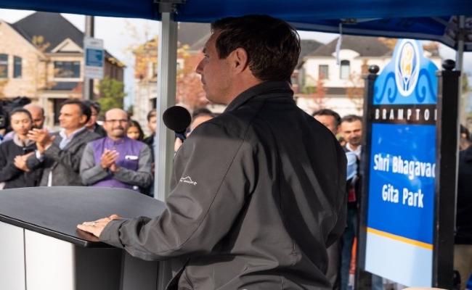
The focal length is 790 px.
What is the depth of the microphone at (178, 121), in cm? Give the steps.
Edges: (181, 106), (181, 141)
True span parallel to the image plane: about 12.2 cm
Span in pixels = 141 - 106 = 35 px
Distance = focal length * true span / span in pixels = 790 * 12.2 / 35 = 275.4 cm
